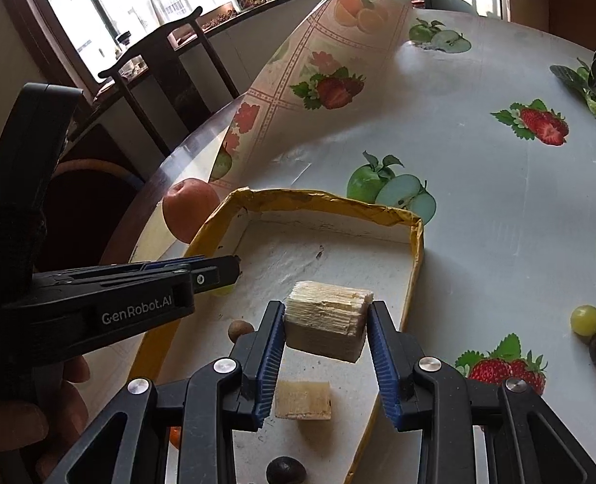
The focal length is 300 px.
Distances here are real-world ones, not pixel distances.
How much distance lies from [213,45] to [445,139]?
3.605 feet

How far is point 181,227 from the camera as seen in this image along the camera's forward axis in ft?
1.021

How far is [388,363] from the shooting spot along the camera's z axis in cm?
8.3

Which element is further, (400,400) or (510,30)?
(510,30)

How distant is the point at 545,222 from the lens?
0.187 meters

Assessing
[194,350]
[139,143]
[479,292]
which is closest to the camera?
[479,292]

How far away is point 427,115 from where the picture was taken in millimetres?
275

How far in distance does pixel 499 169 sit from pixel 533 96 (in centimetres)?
12.8

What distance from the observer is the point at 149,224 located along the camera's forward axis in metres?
0.466

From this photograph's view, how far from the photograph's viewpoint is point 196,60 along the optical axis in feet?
3.149

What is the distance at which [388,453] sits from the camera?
0.513ft

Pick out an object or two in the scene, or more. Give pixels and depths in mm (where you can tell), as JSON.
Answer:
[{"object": "green grape", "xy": [585, 319]}, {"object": "dark grape", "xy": [286, 472], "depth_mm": 152}]

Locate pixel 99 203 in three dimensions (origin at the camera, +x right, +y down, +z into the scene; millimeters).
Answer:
(-890, -161, 1103)

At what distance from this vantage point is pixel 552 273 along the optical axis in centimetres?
17.0

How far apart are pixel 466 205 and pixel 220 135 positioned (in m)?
0.480

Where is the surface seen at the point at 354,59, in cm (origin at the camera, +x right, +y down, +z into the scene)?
(7.2, -24.7, 34.1)

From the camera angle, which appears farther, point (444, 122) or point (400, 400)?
point (444, 122)

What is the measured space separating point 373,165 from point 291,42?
19.7 cm
